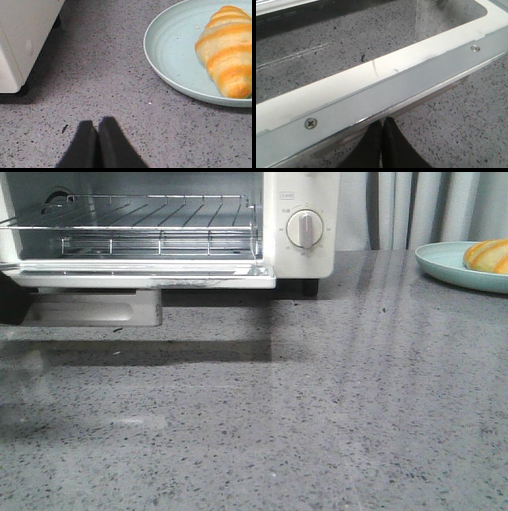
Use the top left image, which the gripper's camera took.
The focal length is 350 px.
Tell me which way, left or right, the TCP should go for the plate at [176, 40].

right

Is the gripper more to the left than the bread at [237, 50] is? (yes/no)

yes

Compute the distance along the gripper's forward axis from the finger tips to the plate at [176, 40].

around 32.1 cm

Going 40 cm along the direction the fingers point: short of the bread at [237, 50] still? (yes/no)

no

